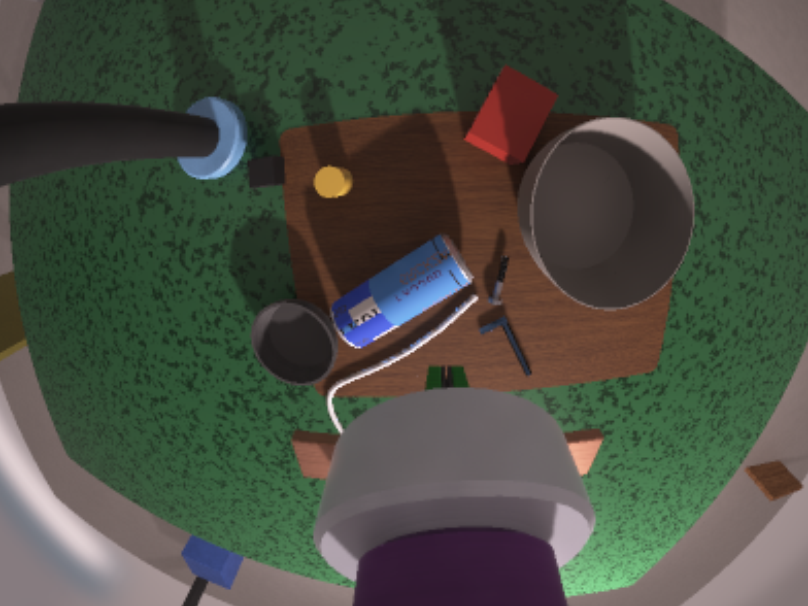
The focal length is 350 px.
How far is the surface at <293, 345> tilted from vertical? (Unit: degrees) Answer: 90
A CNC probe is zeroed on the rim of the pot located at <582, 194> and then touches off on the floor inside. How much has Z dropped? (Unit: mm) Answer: 88
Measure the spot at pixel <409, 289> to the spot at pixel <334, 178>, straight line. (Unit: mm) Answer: 119
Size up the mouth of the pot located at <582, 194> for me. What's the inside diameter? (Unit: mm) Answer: 152
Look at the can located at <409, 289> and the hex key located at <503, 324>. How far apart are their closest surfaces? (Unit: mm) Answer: 60
